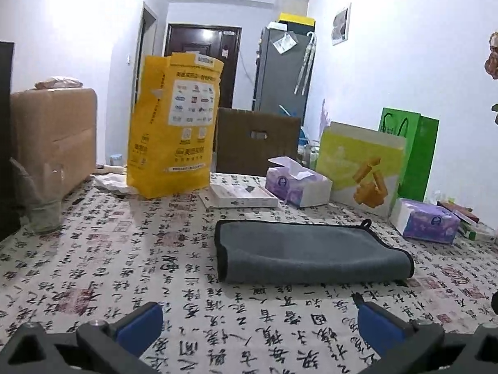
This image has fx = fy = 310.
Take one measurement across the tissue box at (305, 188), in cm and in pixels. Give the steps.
Physical span: about 16.3 cm
Opposite edges: (268, 169), (328, 201)
Span in pixels = sqrt((328 - 268)^2 + (201 - 169)^2) = 68 px
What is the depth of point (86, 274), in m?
0.349
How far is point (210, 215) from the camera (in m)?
0.575
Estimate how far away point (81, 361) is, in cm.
7.9
